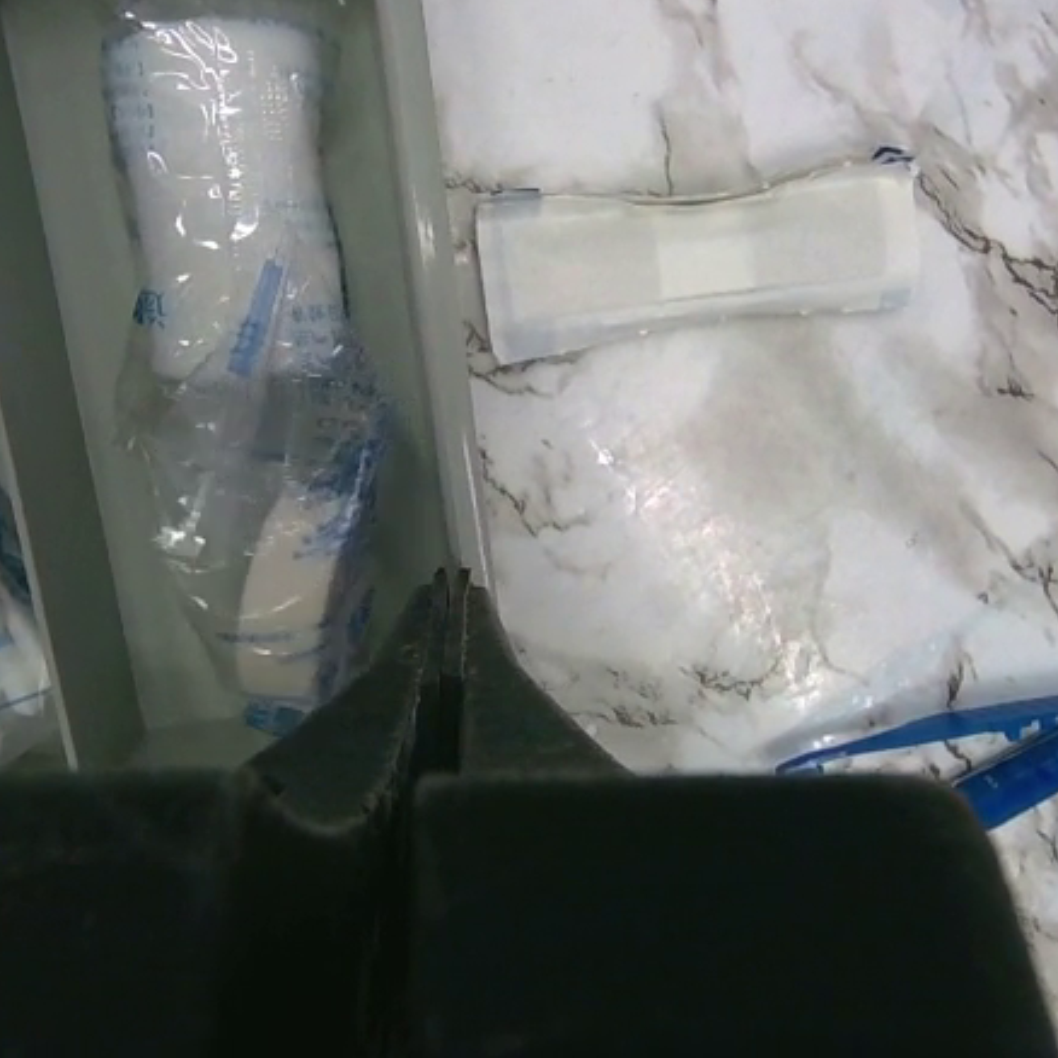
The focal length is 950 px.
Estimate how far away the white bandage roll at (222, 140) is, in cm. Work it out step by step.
True size ~ 4.3 cm
Edge pixels: (206, 18), (246, 315)
Apparent size = sqrt((246 - 206)**2 + (315 - 18)**2) = 300 px
Distance from the camera = focal length * true size / apparent size = 950 * 4.3 / 300 = 13.6 cm
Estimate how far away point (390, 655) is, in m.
0.112
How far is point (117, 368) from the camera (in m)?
0.173
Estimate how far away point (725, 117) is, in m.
0.180
